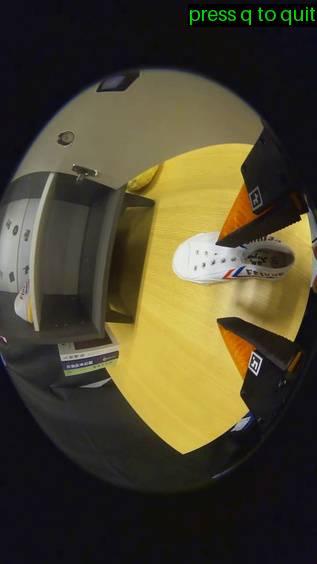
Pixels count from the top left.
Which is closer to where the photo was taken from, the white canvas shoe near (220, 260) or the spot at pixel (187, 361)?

Of the white canvas shoe near (220, 260) and the spot at pixel (187, 361), the lower depth value goes to the white canvas shoe near (220, 260).

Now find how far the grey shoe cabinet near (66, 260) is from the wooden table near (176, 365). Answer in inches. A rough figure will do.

Measured in 3D, the distance from the wooden table near (176, 365) to the grey shoe cabinet near (66, 260) is 21 inches.

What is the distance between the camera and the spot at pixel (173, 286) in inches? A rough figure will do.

The spot at pixel (173, 286) lies at roughly 11 inches from the camera.

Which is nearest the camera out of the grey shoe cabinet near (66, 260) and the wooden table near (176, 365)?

Comparing the grey shoe cabinet near (66, 260) and the wooden table near (176, 365), the smaller distance from the camera belongs to the wooden table.

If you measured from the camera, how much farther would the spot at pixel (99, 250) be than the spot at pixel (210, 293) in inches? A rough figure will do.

The front-to-back separation from the spot at pixel (210, 293) back to the spot at pixel (99, 250) is 2 inches.

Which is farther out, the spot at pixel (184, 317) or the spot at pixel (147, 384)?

Checking the spot at pixel (184, 317) against the spot at pixel (147, 384), the farther from the camera turns out to be the spot at pixel (147, 384).

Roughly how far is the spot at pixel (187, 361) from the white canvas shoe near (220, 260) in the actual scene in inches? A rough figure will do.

Straight-line distance, the spot at pixel (187, 361) to the white canvas shoe near (220, 260): 8 inches.

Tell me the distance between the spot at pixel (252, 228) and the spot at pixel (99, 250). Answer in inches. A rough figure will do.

Straight-line distance, the spot at pixel (252, 228) to the spot at pixel (99, 250): 13 inches.

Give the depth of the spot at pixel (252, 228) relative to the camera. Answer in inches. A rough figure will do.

Looking through the camera, the spot at pixel (252, 228) is about 3 inches away.

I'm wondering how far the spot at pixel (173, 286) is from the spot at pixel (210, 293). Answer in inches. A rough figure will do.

The segment joining the spot at pixel (210, 293) and the spot at pixel (173, 286) has a length of 4 inches.

